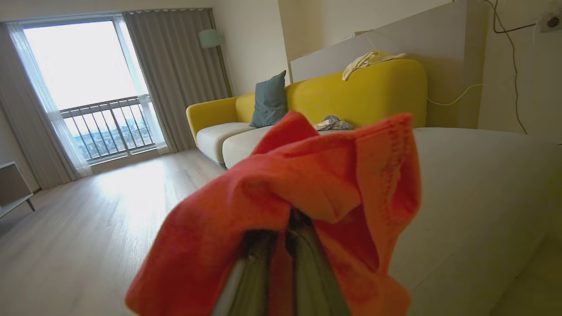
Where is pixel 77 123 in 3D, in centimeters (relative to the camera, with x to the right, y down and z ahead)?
(-255.3, -43.4, 265.7)

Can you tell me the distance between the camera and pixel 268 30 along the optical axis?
2169 mm

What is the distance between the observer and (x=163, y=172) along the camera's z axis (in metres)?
2.218

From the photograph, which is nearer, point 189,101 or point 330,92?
point 330,92

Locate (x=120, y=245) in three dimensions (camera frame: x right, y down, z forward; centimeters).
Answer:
(-83.2, 45.7, 110.5)

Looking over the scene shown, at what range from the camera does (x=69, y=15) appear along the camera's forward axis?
91.95 inches

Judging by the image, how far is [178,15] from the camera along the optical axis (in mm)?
2924

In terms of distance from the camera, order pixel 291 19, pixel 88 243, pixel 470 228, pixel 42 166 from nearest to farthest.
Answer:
pixel 470 228
pixel 88 243
pixel 291 19
pixel 42 166

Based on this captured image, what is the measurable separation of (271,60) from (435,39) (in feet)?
5.396

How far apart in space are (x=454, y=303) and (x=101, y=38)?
3.806 metres

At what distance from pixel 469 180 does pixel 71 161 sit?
363.1cm

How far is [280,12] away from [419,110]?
1.578 metres

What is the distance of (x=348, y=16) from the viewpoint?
5.259 ft

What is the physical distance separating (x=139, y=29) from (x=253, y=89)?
164.7 centimetres

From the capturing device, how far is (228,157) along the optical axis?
1.599 metres

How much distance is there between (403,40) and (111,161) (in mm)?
3403

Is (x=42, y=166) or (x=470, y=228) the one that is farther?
(x=42, y=166)

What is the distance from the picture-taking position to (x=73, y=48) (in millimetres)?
2501

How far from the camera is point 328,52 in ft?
5.073

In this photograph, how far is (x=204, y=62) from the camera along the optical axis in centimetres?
320.1

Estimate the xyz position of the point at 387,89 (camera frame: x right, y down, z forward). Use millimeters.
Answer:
(488, -313, 991)

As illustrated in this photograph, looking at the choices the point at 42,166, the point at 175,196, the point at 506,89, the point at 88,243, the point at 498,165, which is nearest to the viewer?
the point at 498,165

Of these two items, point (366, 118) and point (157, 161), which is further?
point (157, 161)
